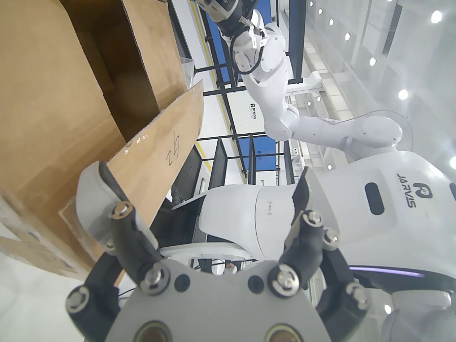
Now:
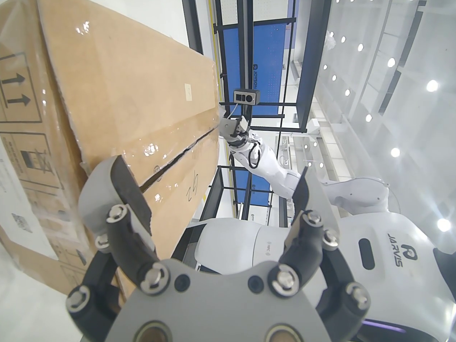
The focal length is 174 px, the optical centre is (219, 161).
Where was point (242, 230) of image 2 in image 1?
[243, 194]
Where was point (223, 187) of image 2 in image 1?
[227, 157]
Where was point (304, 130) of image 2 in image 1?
[300, 80]
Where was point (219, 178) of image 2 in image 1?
[221, 149]
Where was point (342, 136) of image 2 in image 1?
[346, 86]
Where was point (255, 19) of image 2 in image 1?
out of view
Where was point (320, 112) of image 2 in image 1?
[320, 63]
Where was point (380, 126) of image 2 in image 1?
[385, 69]
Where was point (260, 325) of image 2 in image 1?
on the gripper
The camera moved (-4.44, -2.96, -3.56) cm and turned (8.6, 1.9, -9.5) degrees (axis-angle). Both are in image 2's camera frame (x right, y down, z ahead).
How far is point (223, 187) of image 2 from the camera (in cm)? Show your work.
In image 1: (227, 157)
Lens distortion: small
Without the rotation = (227, 157) rotated by (-8.6, -1.9, 9.5) degrees = (220, 184)
Parallax in x = 220 - 223 = -3 px, too small to triangulate
Depth ≈ 204.5 cm
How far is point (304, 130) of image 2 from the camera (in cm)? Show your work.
In image 1: (300, 80)
Lens distortion: small
Without the rotation = (300, 80) rotated by (-8.6, -1.9, 9.5) degrees = (299, 124)
Parallax in y = 124 - 130 = -6 px, too small to triangulate
Depth ≈ 94.3 cm
